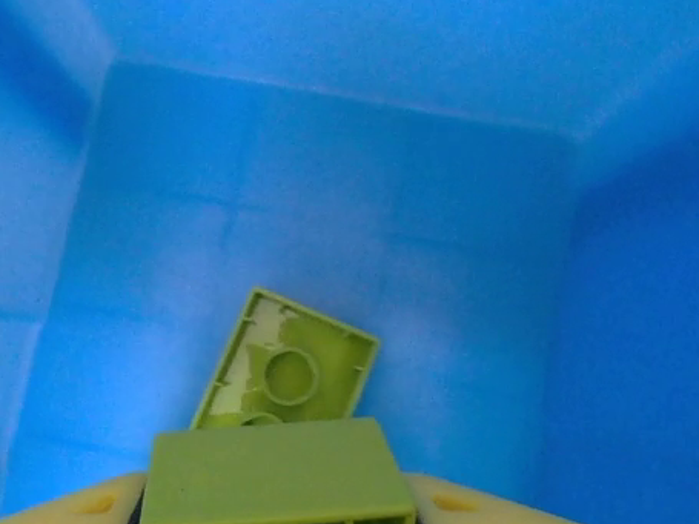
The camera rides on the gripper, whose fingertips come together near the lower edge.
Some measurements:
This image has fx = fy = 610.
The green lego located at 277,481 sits 20mm from the gripper's fingertips.
